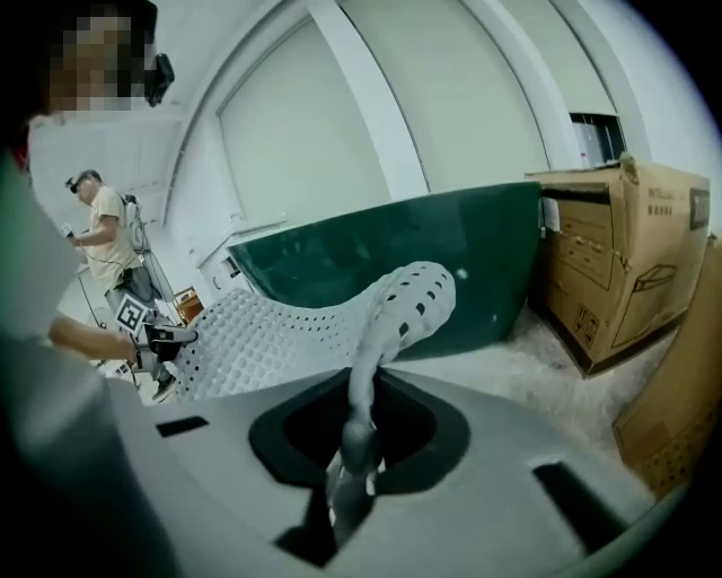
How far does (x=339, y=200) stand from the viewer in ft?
3.910

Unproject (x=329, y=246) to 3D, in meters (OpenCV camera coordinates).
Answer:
(-0.074, -0.091, 0.396)

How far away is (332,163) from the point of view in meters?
1.078

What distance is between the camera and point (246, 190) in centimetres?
150.3

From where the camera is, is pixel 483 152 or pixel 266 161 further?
pixel 266 161

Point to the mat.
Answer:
(372, 340)

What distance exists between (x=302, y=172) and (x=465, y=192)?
1339mm

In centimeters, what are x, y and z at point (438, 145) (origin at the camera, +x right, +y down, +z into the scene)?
(45.1, -81.7, 78.1)

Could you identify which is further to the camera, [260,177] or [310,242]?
[260,177]

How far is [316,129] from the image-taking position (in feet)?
3.251

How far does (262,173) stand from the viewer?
4.382 feet

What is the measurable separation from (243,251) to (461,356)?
2.734 ft

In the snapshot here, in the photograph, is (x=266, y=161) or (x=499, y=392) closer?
(x=499, y=392)

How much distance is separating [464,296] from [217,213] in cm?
255.8

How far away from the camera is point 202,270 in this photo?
126.7 centimetres

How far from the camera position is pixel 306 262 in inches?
16.93

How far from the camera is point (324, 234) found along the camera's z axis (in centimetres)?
38.3

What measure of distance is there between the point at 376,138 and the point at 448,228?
837 mm
